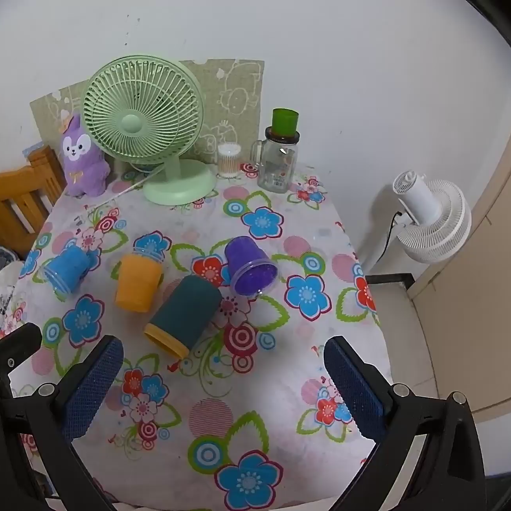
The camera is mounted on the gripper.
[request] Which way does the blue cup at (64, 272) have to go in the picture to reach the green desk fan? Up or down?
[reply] up
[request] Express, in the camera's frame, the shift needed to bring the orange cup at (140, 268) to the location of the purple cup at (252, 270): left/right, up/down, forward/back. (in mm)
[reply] 161 mm to the right, 3 mm down, 10 mm forward
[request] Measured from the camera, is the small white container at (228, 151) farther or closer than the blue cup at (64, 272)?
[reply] farther
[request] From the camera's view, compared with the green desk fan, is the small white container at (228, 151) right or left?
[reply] right
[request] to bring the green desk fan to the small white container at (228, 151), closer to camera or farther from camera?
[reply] farther
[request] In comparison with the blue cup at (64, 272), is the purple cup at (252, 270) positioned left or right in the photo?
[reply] right
